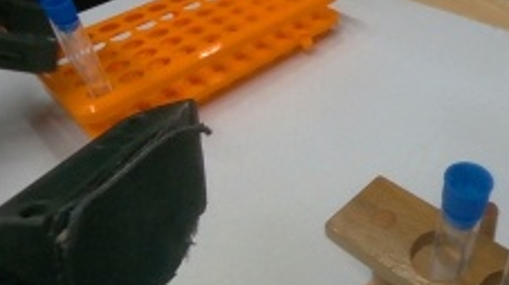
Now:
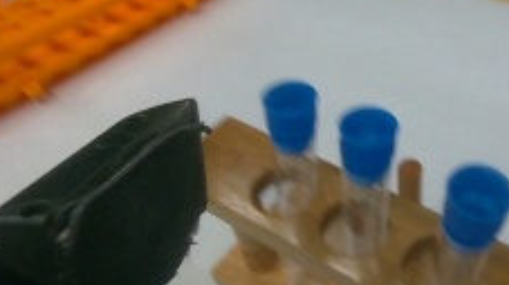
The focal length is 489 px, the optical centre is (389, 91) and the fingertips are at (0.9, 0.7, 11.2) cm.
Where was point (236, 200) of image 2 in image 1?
[380, 252]
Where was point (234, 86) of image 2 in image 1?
[350, 130]
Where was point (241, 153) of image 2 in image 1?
[395, 214]
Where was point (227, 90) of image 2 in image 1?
[344, 134]
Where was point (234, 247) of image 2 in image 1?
out of view
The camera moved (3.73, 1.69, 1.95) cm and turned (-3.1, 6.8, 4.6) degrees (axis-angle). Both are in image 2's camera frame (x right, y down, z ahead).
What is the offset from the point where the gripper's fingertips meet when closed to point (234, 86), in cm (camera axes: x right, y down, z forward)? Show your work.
In image 1: (350, 130)
Lens distortion: small
With the camera's turn undone = (350, 130) rotated by (3.1, -6.8, -4.6) degrees = (293, 109)
Shift in x = 293 - 234 = 59 px
Pixels from centre = 293 - 389 = -96 px
Depth = (focal length * move right - pixels from centre * move ahead) / shift = (489 * 3.73 - (-96) * 1.95) / 59 = (1823.97 - (-187.2)) / 59 = 2011.17 / 59 = 34.1 cm
Right of the camera = (x - centre x) * depth / focal length = (234 - 389) * 34.1 / 489 = -10.8 cm
Down from the camera = (y - centre y) * depth / focal length = (86 - 91) * 34.1 / 489 = -0.3 cm
From the fingertips = (right, down, depth) - fingertips = (-10.8, -0.3, 34.1) - (0.9, 0.7, 11.2) = (-11.7, -1.0, 22.9) cm
Between the fingers? no
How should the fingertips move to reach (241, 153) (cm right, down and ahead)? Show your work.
In image 1: (395, 214)
Lens distortion: small
With the camera's turn undone = (395, 214) rotated by (3.1, -6.8, -4.6) degrees = (346, 188)
Shift in x = 346 - 241 = 105 px
Pixels from centre = 346 - 389 = -43 px
Depth = (focal length * move right - pixels from centre * move ahead) / shift = (489 * 3.73 - (-43) * 1.95) / 105 = (1823.97 - (-83.85)) / 105 = 1907.82 / 105 = 18.2 cm
Right of the camera = (x - centre x) * depth / focal length = (241 - 389) * 18.2 / 489 = -5.5 cm
Down from the camera = (y - centre y) * depth / focal length = (153 - 91) * 18.2 / 489 = 2.3 cm
From the fingertips = (right, down, depth) - fingertips = (-5.5, 2.3, 18.2) - (0.9, 0.7, 11.2) = (-6.4, 1.6, 7.0) cm
Between the fingers? no
